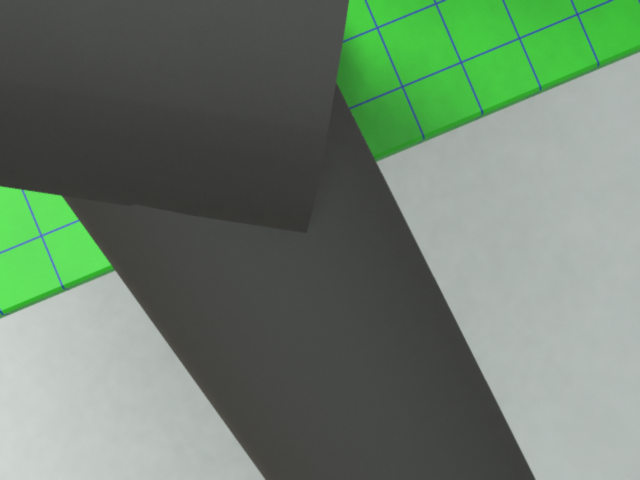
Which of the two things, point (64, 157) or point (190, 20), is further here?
point (64, 157)

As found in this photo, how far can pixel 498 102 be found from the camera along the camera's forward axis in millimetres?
773

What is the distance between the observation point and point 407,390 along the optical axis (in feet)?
1.263

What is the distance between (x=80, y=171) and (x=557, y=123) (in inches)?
55.83

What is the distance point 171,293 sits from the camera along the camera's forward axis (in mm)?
352

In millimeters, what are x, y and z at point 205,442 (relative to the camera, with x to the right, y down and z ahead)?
(-140, 248, 1629)

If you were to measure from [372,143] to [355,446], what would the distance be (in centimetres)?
39.7

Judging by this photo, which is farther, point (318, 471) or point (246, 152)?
point (318, 471)

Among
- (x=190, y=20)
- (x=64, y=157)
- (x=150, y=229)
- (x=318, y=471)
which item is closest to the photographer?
(x=190, y=20)

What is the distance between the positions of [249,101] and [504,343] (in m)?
1.397

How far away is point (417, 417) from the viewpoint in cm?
39.1

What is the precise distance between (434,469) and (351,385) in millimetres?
50

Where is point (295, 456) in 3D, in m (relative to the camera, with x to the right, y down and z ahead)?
(-0.007, 0.064, 0.394)

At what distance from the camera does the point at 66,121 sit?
0.296 metres

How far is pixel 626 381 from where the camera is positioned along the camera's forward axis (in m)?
1.660

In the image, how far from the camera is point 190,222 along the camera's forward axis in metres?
0.331

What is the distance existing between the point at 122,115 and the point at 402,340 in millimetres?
123

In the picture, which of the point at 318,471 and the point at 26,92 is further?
the point at 318,471

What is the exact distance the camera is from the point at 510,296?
165.9 cm

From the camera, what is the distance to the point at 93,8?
28.2 centimetres

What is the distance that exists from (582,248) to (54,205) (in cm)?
103.0

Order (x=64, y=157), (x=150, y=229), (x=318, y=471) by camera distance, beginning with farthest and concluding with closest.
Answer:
(x=318, y=471) → (x=150, y=229) → (x=64, y=157)

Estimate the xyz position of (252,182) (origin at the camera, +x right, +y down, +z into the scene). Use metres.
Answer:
(-0.015, -0.013, 0.305)
